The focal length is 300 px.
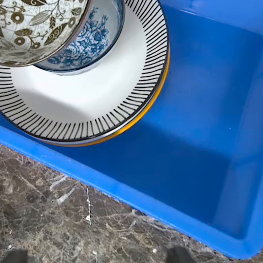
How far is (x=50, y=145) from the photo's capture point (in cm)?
31.8

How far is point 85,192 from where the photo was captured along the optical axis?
33.5cm

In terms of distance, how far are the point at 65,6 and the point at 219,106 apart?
7.79 inches

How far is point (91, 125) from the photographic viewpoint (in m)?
0.298

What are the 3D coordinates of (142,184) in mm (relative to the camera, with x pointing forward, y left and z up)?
(329, -10, -50)

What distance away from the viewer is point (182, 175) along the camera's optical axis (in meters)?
0.331

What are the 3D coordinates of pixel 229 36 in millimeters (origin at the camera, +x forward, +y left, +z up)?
(363, -115, 107)

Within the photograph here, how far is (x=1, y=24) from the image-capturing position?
9.43 inches

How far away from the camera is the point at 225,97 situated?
1.139ft

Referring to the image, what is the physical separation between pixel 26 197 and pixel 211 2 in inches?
11.63

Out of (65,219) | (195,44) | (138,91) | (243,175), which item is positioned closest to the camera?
(243,175)

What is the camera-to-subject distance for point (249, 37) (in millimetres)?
362

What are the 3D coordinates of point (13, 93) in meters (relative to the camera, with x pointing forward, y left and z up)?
(0.315, 0.130, 0.040)

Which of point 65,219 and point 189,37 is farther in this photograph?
point 189,37

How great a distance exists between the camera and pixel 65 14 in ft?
0.789

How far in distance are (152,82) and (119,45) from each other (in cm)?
6.8

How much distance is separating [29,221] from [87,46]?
0.189 metres

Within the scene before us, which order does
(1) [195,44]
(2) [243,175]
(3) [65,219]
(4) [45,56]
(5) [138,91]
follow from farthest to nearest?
(1) [195,44] > (3) [65,219] > (5) [138,91] > (2) [243,175] > (4) [45,56]

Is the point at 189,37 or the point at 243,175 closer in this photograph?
the point at 243,175

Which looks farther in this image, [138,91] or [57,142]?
[138,91]

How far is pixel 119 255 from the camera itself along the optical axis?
0.322 metres

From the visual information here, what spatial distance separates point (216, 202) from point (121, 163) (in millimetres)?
101

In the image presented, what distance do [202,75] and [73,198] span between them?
19.5 cm
